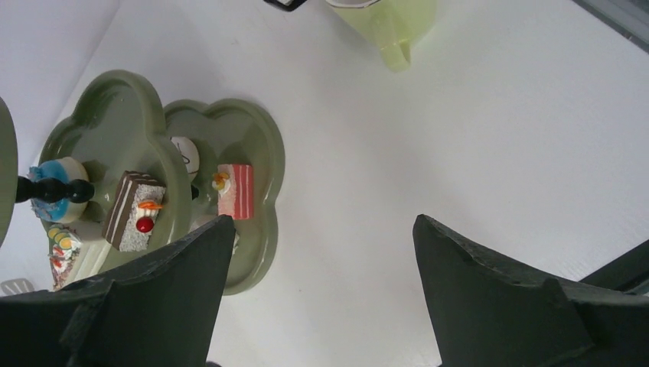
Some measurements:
The depth of the mug @ column 392, row 22 is 9.3 inches.
Compared with the jaws, the mug @ column 392, row 22 is off to the right.
Only counting the approach direction, the handle @ column 392, row 45 is forward of the fingertip plane by 5.7 inches.
Measured sideways from the fingers, the position of the handle @ column 392, row 45 is 1.9 inches right.
